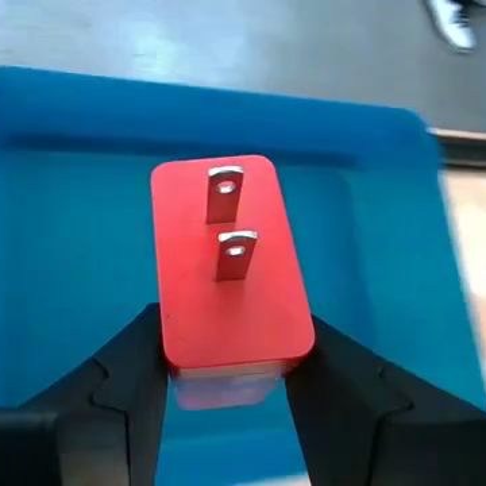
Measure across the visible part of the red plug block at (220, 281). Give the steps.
Physical span ≈ 2.8 cm
Edges: (160, 287), (300, 275)
Span in the image = √((300 − 160)² + (287 − 275)²) = 141 px
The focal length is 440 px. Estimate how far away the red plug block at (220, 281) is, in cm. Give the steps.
Distance from the camera = focal length × physical span ÷ span in the image = 440 × 2.8 ÷ 141 = 8.7 cm
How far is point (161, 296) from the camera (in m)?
0.09
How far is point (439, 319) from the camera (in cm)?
24.7
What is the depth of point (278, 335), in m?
0.08
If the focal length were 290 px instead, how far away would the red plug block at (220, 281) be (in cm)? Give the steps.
Distance from the camera = focal length × physical span ÷ span in the image = 290 × 2.8 ÷ 141 = 5.8 cm
